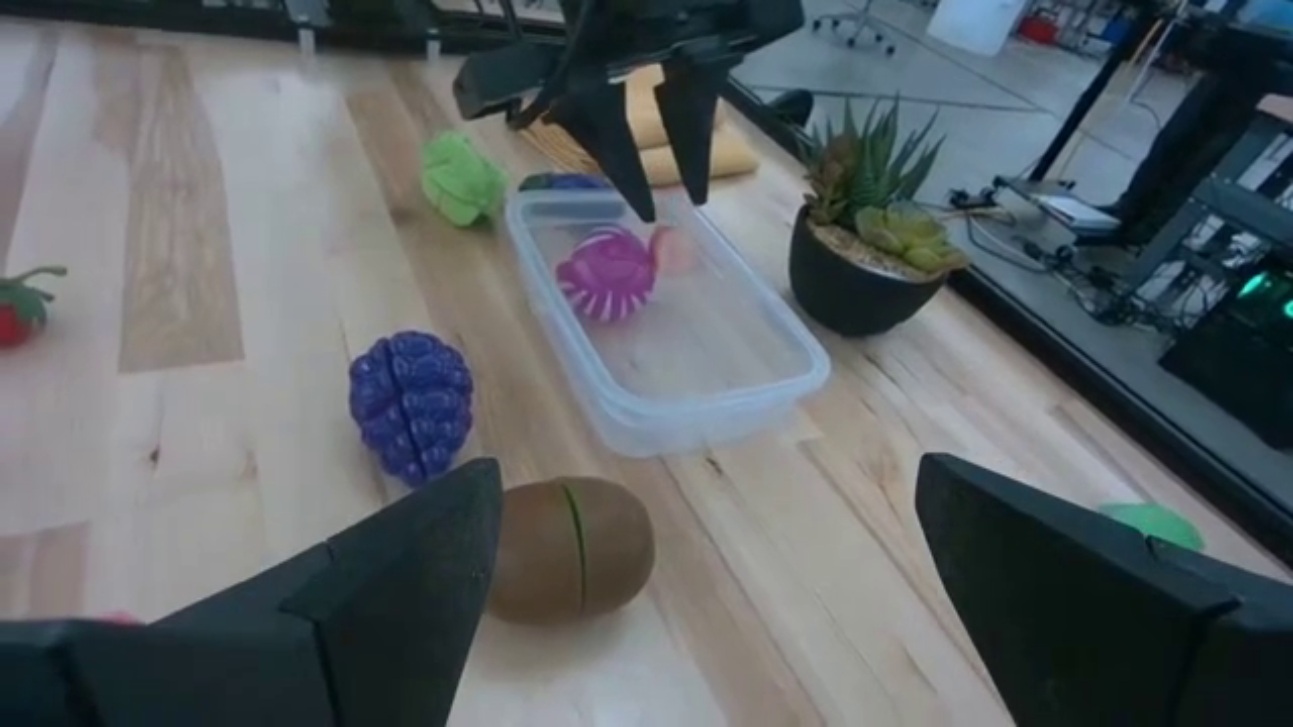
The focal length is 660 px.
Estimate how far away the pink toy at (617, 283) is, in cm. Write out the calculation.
Physical size ≈ 4.8 cm
Edges: (578, 245), (640, 306)
Size in pixels = √((640 - 578)² + (306 - 245)²) = 87 px
Depth = focal length · physical size / size in pixels = 660 · 4.8 / 87 = 36.4 cm
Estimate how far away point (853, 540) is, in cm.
30.9
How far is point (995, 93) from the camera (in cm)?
469.5
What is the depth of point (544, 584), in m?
0.21
